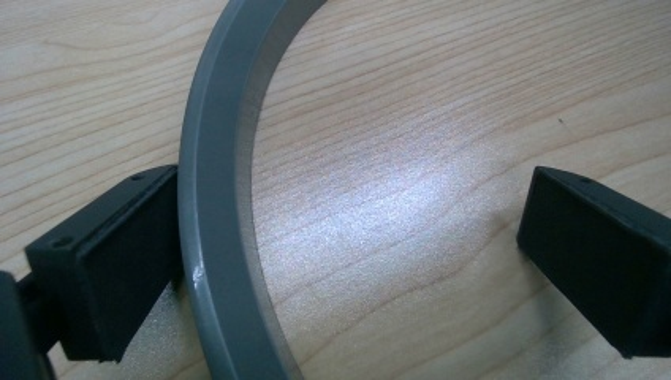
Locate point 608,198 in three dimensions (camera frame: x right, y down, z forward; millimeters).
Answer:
(55, 2, 69)

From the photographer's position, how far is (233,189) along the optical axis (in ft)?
0.27

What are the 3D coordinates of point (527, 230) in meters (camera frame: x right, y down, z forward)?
(0.050, 0.010, 0.088)

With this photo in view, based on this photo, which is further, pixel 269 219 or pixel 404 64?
pixel 404 64

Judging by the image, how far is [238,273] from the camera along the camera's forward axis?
75 mm

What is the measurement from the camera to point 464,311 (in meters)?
0.09

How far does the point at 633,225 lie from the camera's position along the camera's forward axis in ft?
0.20

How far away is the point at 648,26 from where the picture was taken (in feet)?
0.43

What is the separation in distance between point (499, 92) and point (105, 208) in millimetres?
119

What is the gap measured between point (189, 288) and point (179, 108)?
6.8 cm

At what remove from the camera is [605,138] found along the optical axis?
0.11 m

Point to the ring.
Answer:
(212, 197)

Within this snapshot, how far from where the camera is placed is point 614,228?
0.205ft

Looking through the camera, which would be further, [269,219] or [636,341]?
[269,219]

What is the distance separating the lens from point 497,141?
11.0cm

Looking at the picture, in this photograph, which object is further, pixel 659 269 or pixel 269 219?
pixel 269 219

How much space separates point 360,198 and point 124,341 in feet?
0.21
